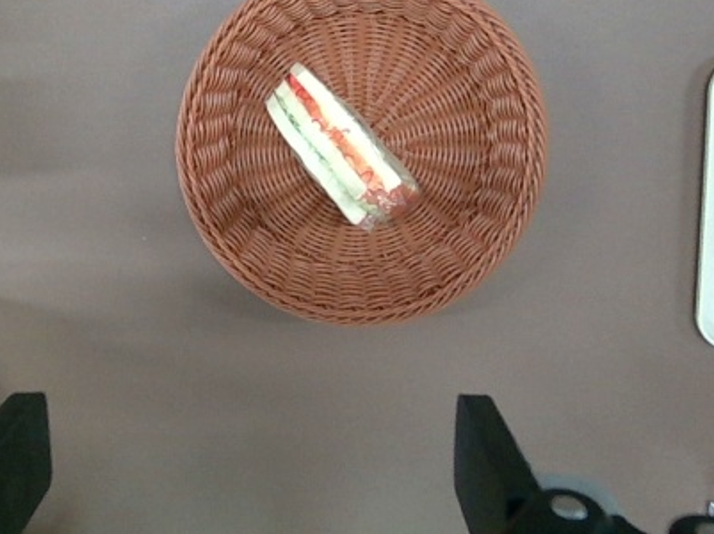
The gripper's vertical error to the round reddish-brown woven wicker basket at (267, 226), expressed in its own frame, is 58 mm down.
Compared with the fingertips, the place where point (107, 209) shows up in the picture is higher.
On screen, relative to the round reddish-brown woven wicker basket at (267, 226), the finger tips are lower.
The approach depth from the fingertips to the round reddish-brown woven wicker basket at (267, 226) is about 437 mm.
